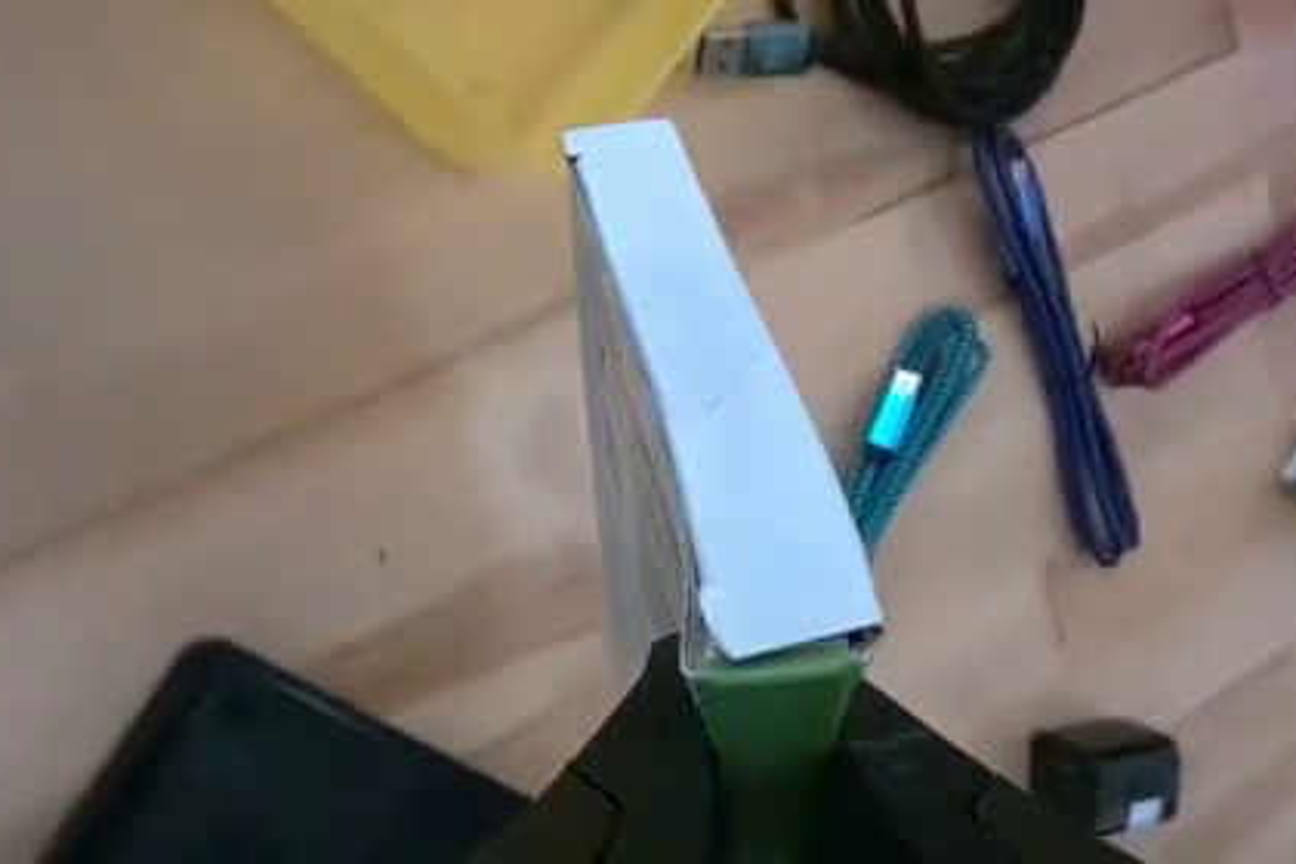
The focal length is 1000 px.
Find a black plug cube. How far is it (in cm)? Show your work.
Position in the image: (1100, 763)
Edges: (1029, 777), (1177, 777)
Apparent size = 1177 - 1029 = 148 px
Physical size ≈ 4.8 cm
Depth = focal length × physical size / apparent size = 1000 × 4.8 / 148 = 32.4 cm
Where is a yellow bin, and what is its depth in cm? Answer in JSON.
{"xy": [510, 44], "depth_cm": 25.5}
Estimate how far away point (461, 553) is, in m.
0.269
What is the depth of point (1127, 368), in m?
0.333
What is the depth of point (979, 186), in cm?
31.4
